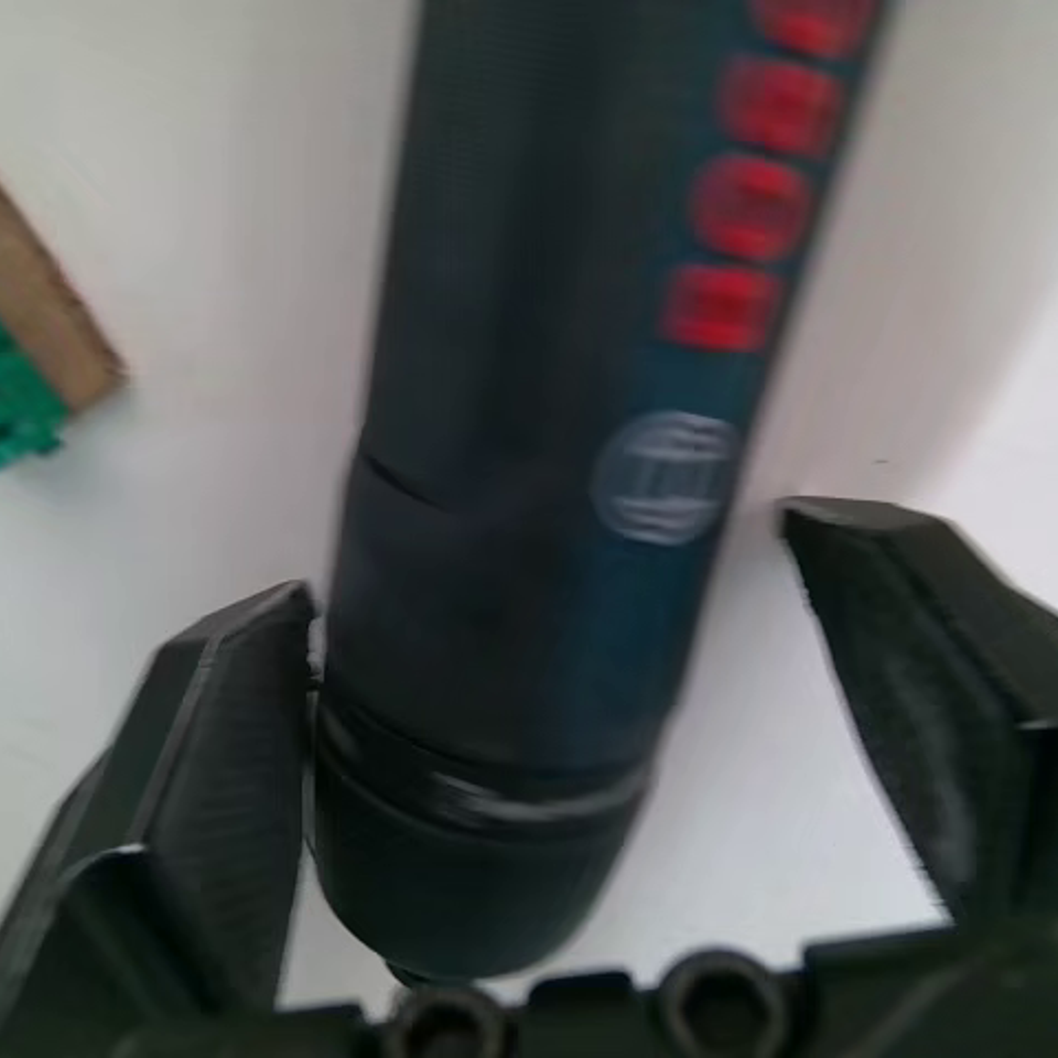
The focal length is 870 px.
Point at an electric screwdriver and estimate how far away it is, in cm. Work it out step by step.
Location: (514, 523)
Opposite edges: (359, 445), (730, 503)
Span in pixels = √((730 - 359)² + (503 - 445)²) = 376 px
Actual span ≈ 3.4 cm
Depth = focal length × actual span / span in pixels = 870 × 3.4 / 376 = 7.9 cm
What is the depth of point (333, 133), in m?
0.083
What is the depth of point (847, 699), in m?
0.088
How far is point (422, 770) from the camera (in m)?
0.082
